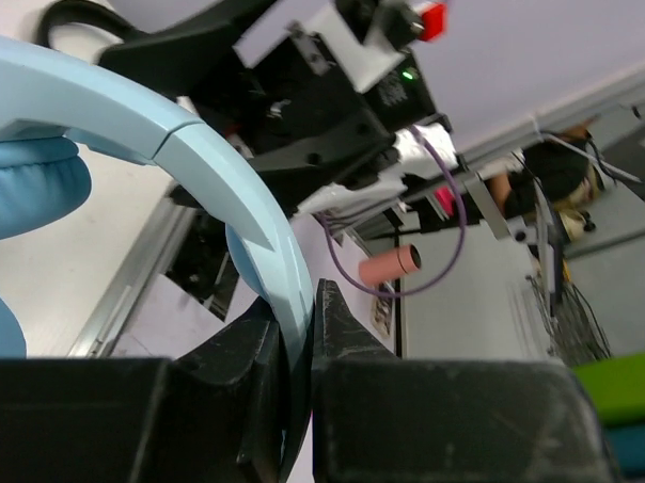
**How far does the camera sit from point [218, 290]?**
About 604 mm.

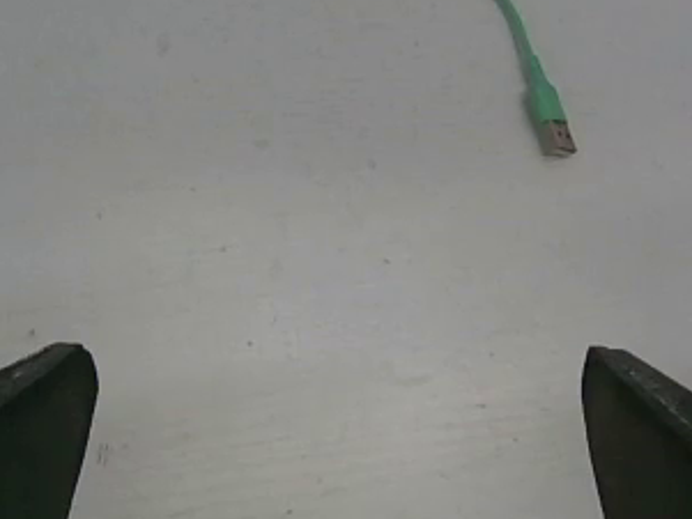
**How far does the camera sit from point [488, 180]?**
About 341 mm.

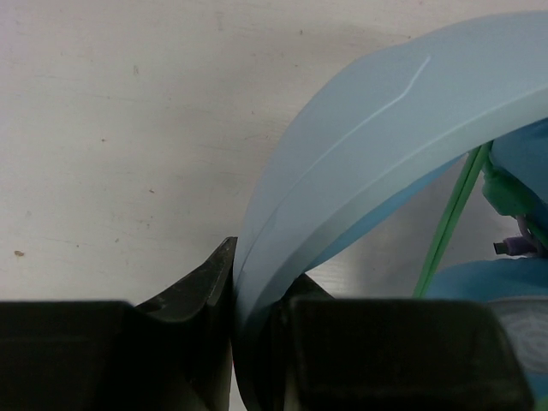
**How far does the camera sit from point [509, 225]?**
About 234 mm.

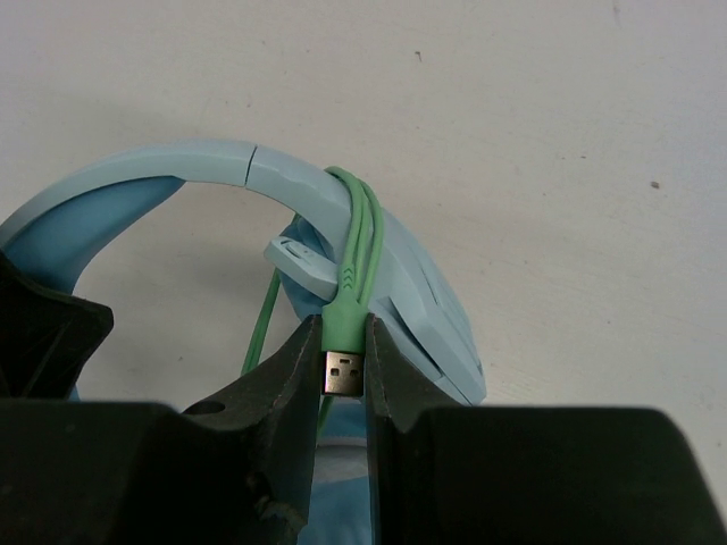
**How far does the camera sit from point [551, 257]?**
About 310 mm.

